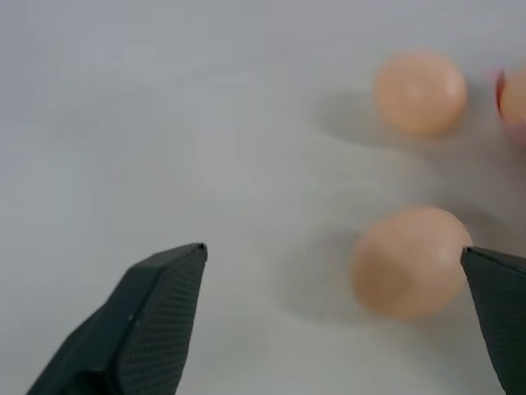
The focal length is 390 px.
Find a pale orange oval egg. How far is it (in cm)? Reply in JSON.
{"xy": [419, 87], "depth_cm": 19.8}
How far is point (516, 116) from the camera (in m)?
0.19
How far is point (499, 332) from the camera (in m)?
0.08
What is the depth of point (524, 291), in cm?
7.4
